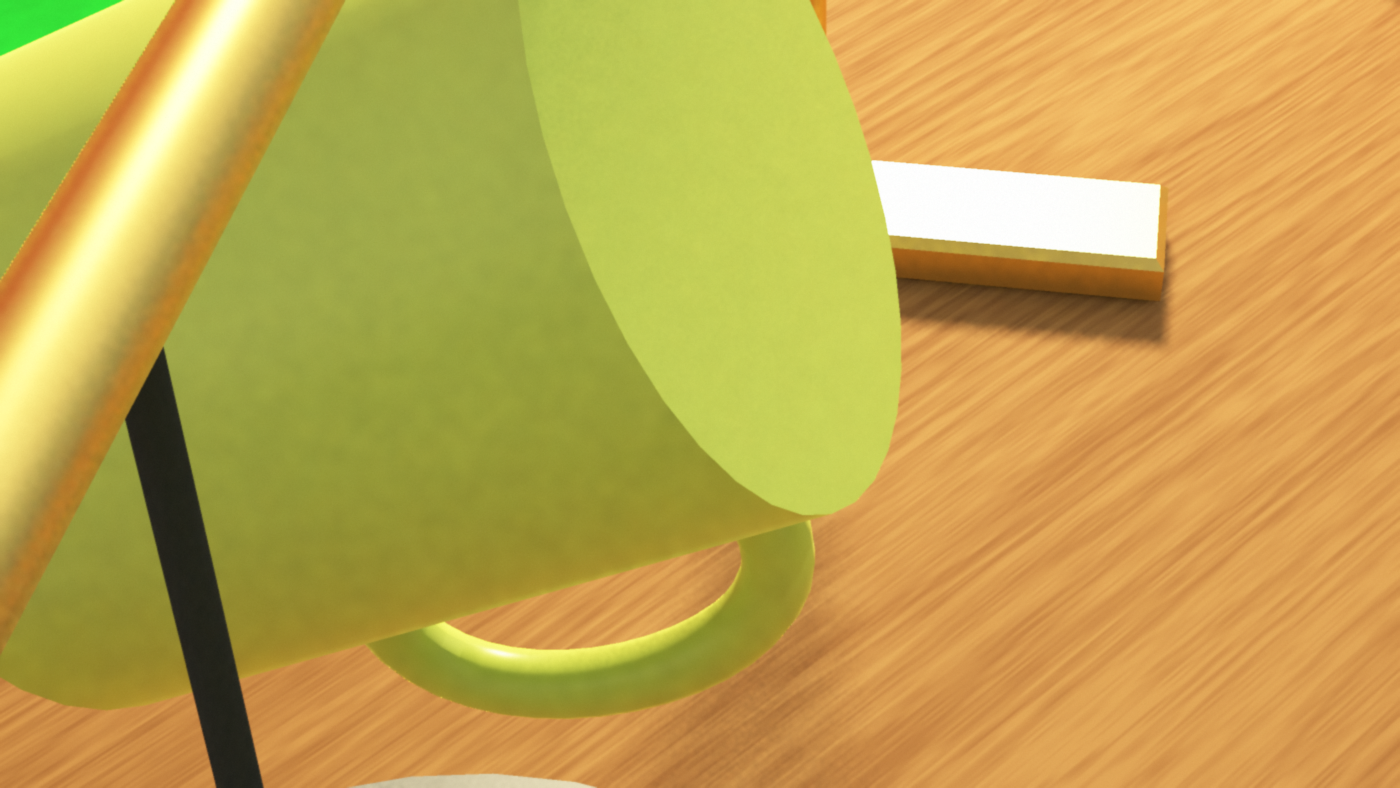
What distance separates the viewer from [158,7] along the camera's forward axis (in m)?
0.278

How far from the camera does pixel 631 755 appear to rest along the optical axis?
42.6 cm

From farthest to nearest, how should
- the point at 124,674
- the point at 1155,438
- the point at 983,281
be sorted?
the point at 983,281, the point at 1155,438, the point at 124,674

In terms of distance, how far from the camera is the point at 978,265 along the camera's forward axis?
0.516 m

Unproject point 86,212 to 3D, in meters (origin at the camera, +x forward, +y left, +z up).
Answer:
(0.149, 0.038, 0.011)

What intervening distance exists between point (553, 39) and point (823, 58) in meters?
0.072

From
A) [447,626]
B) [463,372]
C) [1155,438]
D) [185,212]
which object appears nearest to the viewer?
[185,212]

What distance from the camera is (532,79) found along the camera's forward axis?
0.239m

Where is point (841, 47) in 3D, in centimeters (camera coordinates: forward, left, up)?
(59.3, -3.5, 8.6)

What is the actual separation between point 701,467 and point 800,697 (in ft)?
0.621

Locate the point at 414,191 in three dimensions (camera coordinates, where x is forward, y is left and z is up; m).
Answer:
(0.245, 0.029, 0.021)

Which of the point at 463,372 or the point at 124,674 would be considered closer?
the point at 463,372

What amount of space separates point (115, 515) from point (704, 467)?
0.229ft

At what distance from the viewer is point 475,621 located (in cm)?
45.1

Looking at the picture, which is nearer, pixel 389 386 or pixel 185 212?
pixel 185 212

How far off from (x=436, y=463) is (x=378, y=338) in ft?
0.051

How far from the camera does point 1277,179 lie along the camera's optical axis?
0.548 metres

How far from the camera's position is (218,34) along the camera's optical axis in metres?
0.164

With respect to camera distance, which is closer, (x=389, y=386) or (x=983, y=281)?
(x=389, y=386)

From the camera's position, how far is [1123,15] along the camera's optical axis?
60.1 cm

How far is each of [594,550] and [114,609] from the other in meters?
0.059

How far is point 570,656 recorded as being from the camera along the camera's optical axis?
34.2cm
